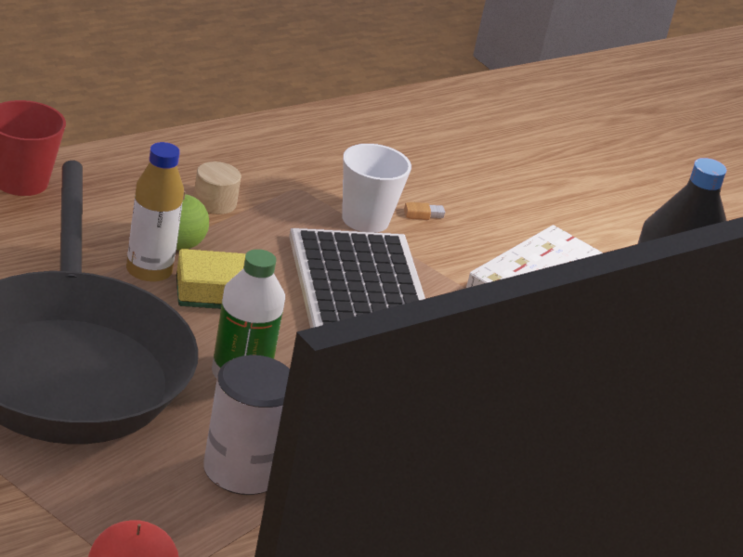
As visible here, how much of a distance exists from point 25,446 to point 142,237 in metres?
0.307

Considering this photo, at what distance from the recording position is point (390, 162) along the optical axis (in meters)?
2.169

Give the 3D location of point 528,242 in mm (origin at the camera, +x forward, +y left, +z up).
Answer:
(2144, -176, 40)

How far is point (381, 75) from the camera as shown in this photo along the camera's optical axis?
150.82 inches

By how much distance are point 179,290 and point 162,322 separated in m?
0.085

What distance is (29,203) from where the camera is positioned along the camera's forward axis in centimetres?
208.8

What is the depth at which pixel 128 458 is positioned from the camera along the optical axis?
1.764 meters

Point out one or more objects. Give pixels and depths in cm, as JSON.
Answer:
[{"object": "cylinder", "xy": [217, 187], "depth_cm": 211.5}, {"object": "pan", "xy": [86, 345], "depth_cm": 188.7}]

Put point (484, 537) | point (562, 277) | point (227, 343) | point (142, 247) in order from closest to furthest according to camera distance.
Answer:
point (562, 277), point (484, 537), point (227, 343), point (142, 247)

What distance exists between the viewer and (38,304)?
190.5cm

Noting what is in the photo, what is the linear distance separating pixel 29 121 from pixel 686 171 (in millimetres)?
827

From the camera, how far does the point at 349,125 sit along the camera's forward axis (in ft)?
7.728

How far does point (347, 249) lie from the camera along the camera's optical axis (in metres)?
2.090

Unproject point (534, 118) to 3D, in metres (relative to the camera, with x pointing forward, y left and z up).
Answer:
(2.456, -0.209, 0.205)

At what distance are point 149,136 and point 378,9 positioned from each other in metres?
1.893

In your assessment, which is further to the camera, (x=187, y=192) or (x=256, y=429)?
(x=187, y=192)

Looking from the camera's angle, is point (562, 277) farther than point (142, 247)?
No

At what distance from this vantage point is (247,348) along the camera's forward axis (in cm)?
185.1
